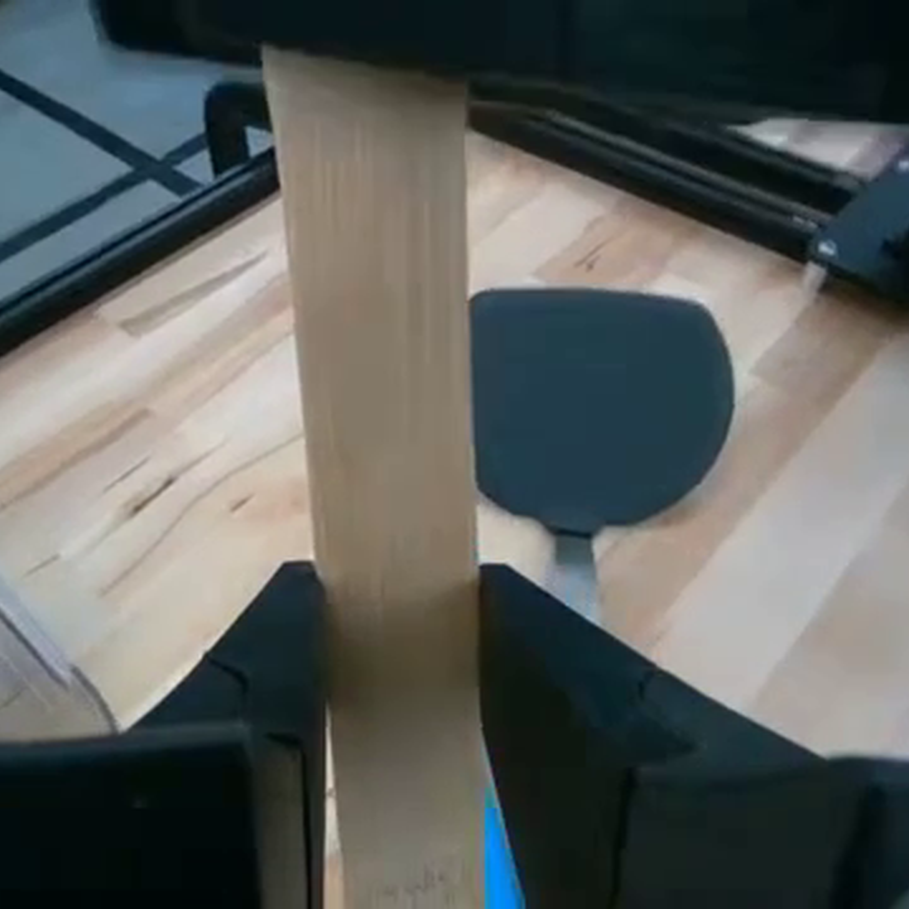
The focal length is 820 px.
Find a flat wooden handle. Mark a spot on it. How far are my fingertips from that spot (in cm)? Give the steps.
Where the fingertips would meet: pixel (424, 605), depth ≈ 11.0 cm
Flat wooden handle: pixel (392, 607), depth ≈ 10.0 cm
Ahead = object depth − fingertip depth = 10.0 − 11.0 = -1.0 cm
Right of the fingertips ≈ -0.5 cm
Down from the fingertips ≈ -0.1 cm
Distance = √(ahead² + right² + down²) = √((-1.0)² + (-0.5)² + (-0.1)²) = 1.1 cm
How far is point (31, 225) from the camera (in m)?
2.10
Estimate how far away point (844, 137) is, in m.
0.54
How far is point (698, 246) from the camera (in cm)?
49.0
